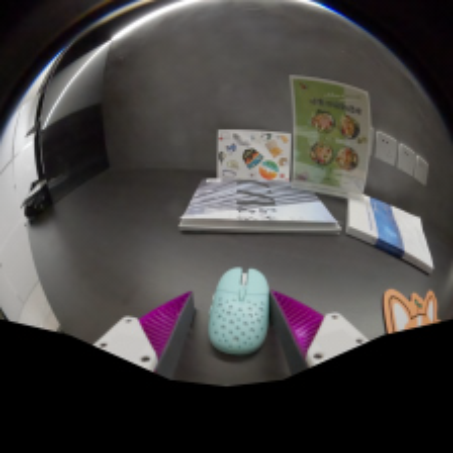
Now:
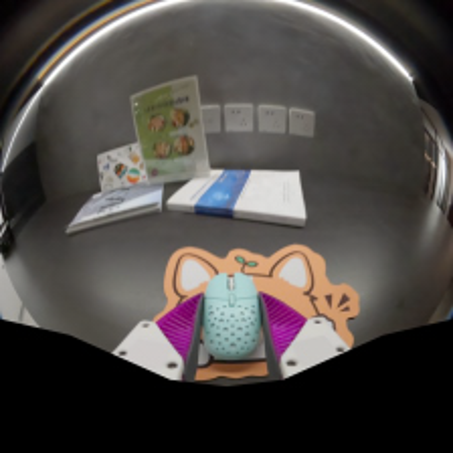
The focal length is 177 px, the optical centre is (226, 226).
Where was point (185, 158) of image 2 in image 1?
[344, 173]
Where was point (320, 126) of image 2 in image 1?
[429, 177]
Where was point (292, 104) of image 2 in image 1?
[418, 151]
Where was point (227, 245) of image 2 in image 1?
[407, 288]
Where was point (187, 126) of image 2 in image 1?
[355, 140]
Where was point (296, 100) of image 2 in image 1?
[420, 148]
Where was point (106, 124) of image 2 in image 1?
[233, 95]
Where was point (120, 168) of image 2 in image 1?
[251, 156]
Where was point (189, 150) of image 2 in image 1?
[350, 166]
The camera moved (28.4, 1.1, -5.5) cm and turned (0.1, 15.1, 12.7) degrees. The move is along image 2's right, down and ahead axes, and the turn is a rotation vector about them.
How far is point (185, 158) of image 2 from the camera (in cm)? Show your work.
Match in image 1: (344, 173)
Lens distortion: too large to triangulate
Depth ~ 48.4 cm
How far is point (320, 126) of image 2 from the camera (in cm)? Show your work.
Match in image 1: (429, 177)
Lens distortion: too large to triangulate
Depth ~ 46.3 cm
